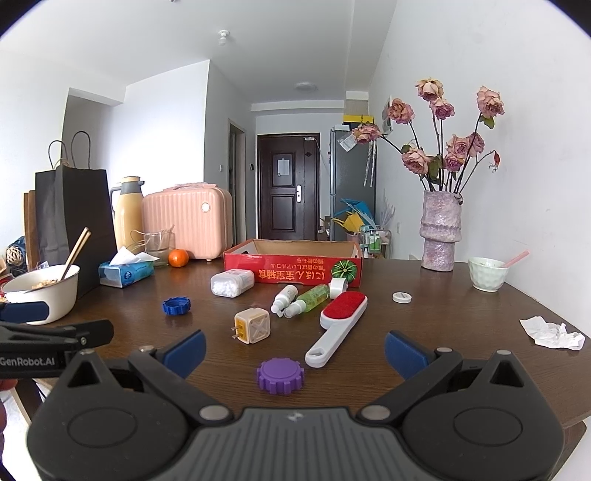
- measured depth of point x=287, y=101: 4.27 m
- camera range to point x=495, y=340: 0.35 m
- nearest pick (point x=496, y=245, point x=290, y=144): point x=496, y=245
- point x=96, y=145 range from camera: 2.89 m
